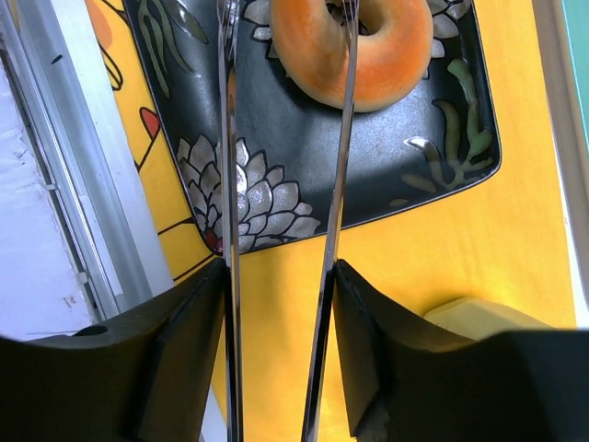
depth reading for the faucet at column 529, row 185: no faucet in this image
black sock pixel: not in this picture
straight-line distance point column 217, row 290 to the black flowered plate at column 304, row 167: 12.2 cm
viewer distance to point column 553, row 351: 3.3 cm
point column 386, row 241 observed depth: 24.3 cm
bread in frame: true
